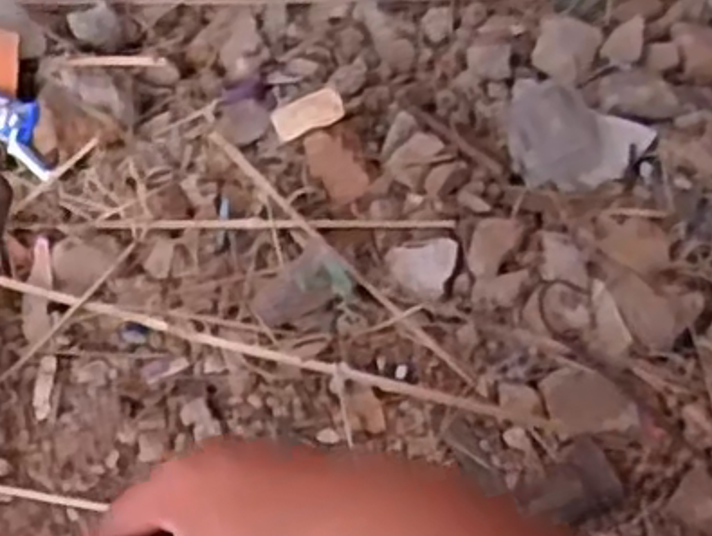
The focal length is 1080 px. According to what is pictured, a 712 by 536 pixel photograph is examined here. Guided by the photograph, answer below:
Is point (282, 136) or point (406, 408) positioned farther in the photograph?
point (282, 136)

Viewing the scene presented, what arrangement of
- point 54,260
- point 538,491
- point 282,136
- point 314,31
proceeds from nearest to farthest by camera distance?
point 538,491
point 54,260
point 282,136
point 314,31

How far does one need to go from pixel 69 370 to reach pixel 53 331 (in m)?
0.044

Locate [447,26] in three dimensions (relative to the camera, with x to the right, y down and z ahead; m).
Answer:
(0.113, -0.300, 1.355)

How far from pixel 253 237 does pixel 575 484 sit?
1.347ft

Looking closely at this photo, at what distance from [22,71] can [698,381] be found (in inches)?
30.64

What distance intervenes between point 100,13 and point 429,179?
0.446 metres

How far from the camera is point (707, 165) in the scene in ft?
3.893

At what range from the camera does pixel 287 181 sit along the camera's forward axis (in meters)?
1.177

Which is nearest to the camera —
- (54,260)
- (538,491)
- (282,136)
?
(538,491)

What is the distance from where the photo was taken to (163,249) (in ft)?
3.641

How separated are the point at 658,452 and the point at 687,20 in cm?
67.1

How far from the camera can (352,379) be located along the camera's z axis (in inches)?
40.48

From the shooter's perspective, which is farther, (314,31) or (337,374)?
(314,31)

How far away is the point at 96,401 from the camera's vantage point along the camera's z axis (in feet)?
3.302

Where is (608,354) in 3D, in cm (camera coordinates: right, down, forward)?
(24.0, 8.3, 105.2)

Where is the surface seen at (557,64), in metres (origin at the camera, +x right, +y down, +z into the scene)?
(0.247, -0.250, 1.350)

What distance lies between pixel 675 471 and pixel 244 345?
0.409 meters

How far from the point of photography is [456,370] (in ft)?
3.458

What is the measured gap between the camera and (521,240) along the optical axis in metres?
1.119

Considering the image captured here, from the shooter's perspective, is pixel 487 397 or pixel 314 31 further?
pixel 314 31

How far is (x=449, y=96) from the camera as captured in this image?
1.306 metres

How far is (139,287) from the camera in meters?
1.083
